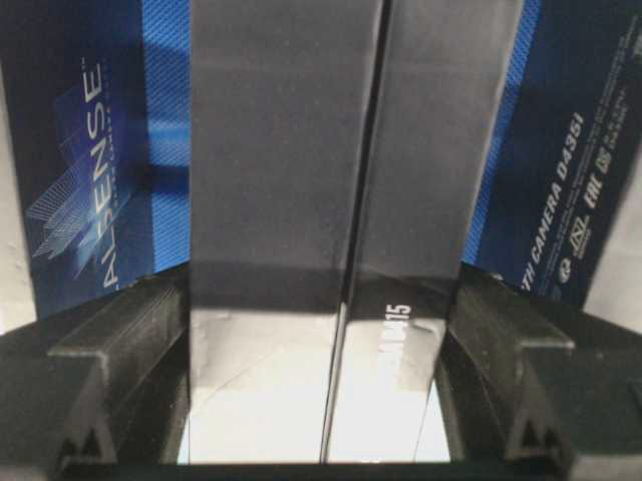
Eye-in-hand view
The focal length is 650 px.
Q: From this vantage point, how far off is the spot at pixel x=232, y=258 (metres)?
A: Roughly 0.125m.
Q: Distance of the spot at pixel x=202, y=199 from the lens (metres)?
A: Roughly 0.119m.
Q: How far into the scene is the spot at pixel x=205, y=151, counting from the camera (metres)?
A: Roughly 0.114m.
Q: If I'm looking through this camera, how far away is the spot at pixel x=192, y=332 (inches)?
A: Roughly 5.3in.
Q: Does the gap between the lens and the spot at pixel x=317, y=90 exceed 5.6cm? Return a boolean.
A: True
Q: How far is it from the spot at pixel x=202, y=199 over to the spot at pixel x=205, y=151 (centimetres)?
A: Roughly 0.9cm.
